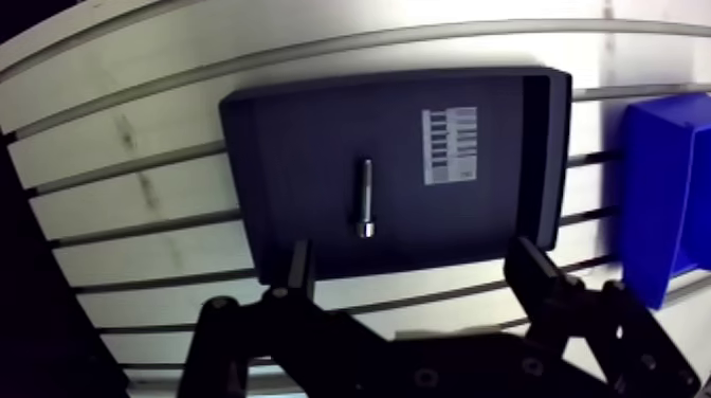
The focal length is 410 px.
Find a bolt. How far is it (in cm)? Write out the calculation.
Location: (365, 198)
Edge pixels: (366, 159), (366, 237)
Size in pixels = 237 - 159 = 78 px
Real size ~ 5.1 cm
Depth = focal length * real size / size in pixels = 410 * 5.1 / 78 = 26.8 cm
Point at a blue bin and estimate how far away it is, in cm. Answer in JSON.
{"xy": [661, 201], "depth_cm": 22.2}
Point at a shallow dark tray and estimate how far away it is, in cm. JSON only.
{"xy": [287, 138], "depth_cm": 24.9}
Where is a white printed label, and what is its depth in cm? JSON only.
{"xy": [450, 144], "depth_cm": 25.1}
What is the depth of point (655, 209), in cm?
23.1
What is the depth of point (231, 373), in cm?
9.2
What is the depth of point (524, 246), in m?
0.153
